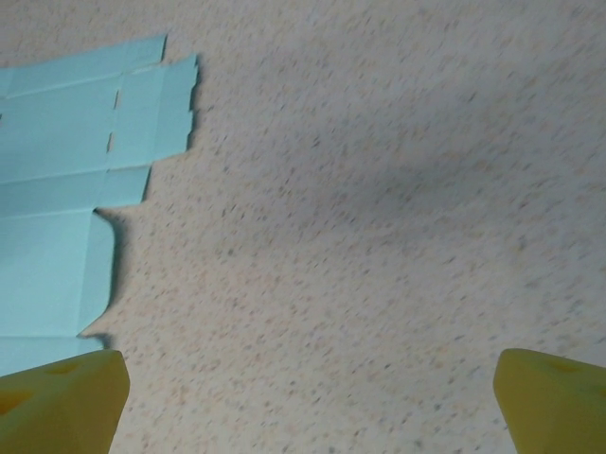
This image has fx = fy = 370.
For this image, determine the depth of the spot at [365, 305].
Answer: Approximately 9.3 in.
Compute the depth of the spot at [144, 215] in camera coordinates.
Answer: Approximately 11.8 in.
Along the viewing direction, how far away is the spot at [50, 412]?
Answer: Approximately 2.7 in.
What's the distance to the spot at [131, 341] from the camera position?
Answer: Approximately 10.7 in.
